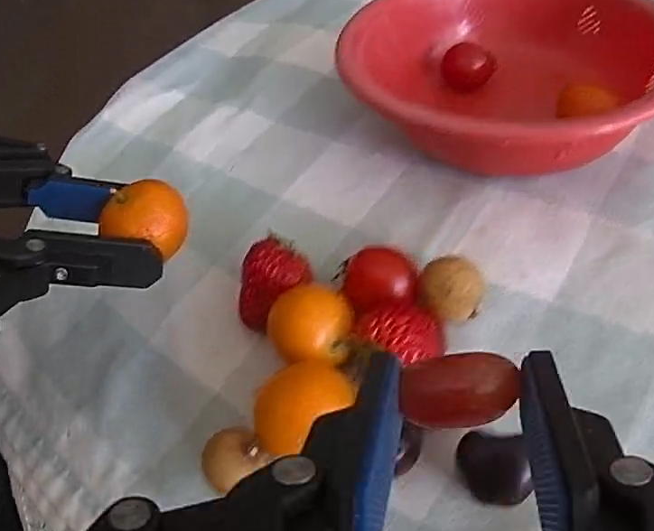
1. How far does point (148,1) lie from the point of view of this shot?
I'd estimate 216.5 centimeters.
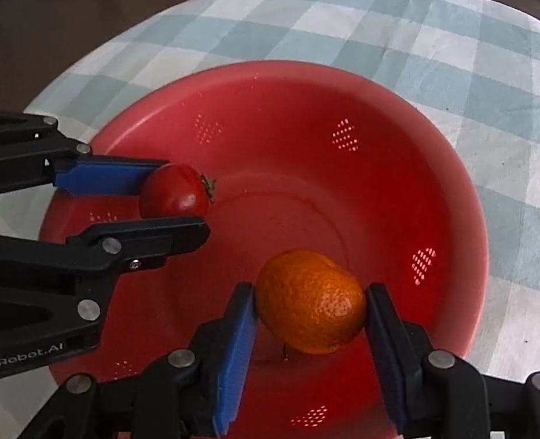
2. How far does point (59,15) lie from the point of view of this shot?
I'd estimate 169.8 centimeters.
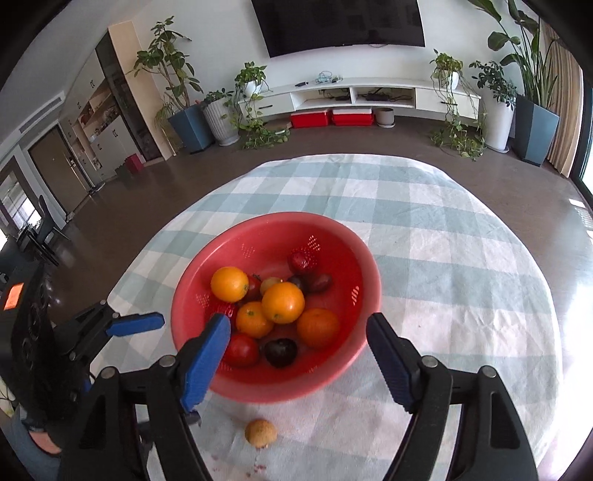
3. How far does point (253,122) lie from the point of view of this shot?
I'd estimate 174.9 centimeters.
